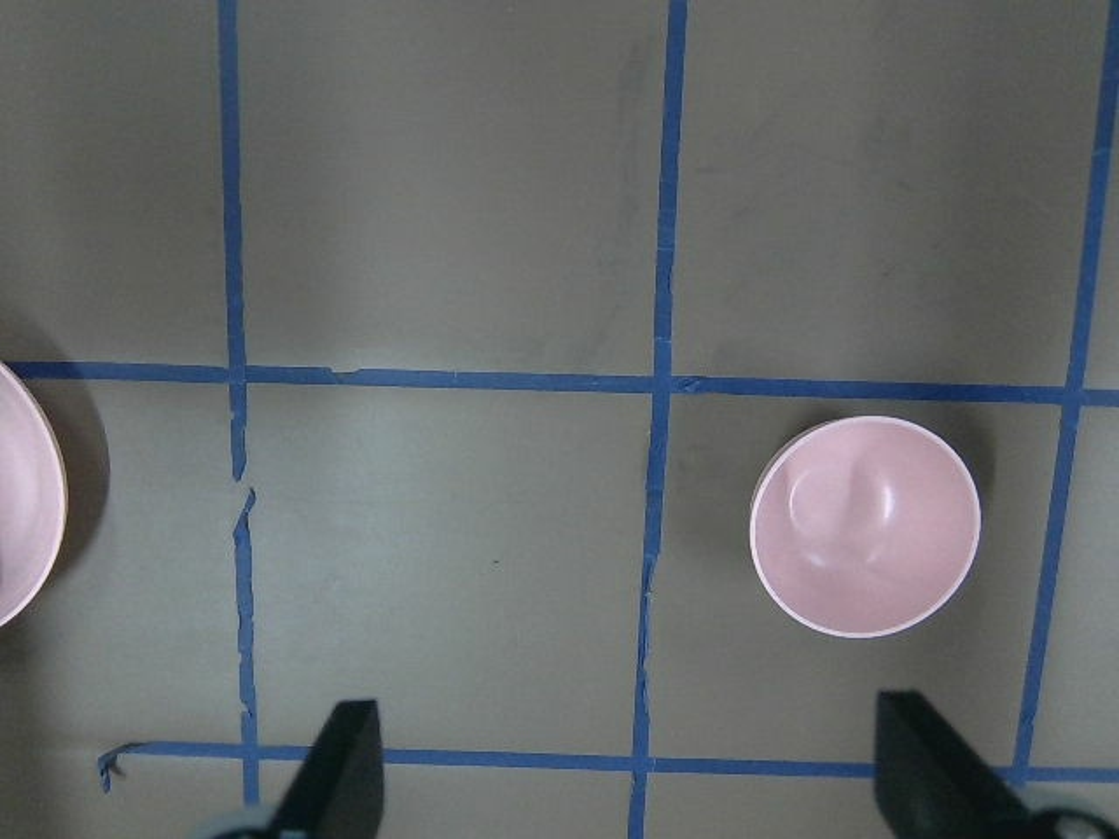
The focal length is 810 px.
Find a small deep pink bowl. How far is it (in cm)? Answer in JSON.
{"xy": [866, 523], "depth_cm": 47.2}
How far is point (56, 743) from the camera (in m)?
0.50
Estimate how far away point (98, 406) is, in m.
0.47
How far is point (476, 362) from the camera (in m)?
0.46
